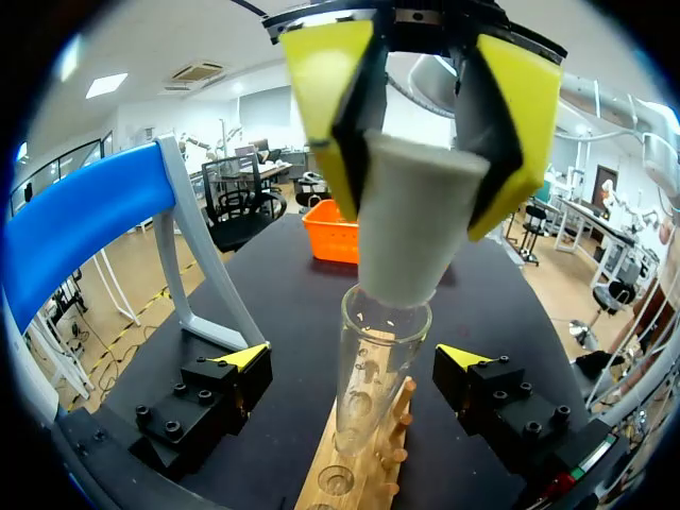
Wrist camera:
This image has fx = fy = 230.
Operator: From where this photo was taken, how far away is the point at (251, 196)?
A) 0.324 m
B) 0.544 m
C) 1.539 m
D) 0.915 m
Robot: C
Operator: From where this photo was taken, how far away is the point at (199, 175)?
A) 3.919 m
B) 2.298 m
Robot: B
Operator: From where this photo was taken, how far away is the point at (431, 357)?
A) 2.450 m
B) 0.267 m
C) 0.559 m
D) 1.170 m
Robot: B
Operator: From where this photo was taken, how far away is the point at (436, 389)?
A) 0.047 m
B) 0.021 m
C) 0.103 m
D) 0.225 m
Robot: D
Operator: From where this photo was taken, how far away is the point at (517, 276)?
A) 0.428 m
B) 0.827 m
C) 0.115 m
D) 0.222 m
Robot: A
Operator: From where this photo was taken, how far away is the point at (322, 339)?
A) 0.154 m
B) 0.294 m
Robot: B
